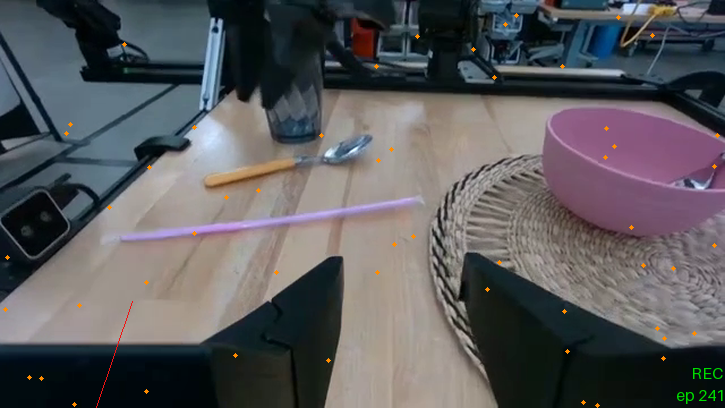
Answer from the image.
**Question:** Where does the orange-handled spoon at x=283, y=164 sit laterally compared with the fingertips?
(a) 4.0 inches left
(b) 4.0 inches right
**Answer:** (a)

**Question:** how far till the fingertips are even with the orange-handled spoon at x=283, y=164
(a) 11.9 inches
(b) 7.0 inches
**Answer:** (a)

